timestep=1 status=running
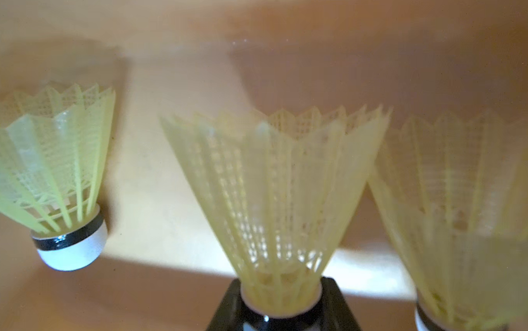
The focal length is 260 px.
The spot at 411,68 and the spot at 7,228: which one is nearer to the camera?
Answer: the spot at 411,68
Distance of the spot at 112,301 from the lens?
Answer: 157 mm
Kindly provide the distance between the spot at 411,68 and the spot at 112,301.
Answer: 185 mm
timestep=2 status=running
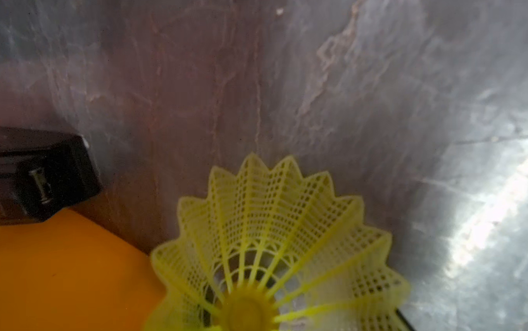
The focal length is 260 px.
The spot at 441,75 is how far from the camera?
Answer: 61 mm
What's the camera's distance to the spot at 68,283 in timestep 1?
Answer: 162 mm
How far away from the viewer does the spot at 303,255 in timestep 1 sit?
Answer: 76 mm
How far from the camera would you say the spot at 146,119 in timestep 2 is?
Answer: 107 mm
